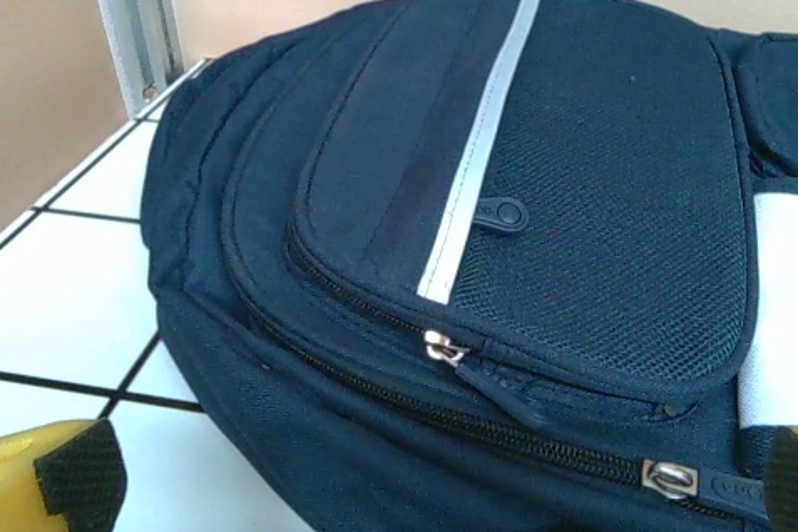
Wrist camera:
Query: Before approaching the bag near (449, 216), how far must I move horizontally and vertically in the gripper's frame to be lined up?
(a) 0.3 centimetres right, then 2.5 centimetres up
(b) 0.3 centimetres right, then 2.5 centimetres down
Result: (b) 0.3 centimetres right, then 2.5 centimetres down
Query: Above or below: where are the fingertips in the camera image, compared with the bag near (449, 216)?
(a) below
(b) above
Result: (a) below
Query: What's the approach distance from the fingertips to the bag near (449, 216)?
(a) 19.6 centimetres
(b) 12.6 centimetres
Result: (b) 12.6 centimetres
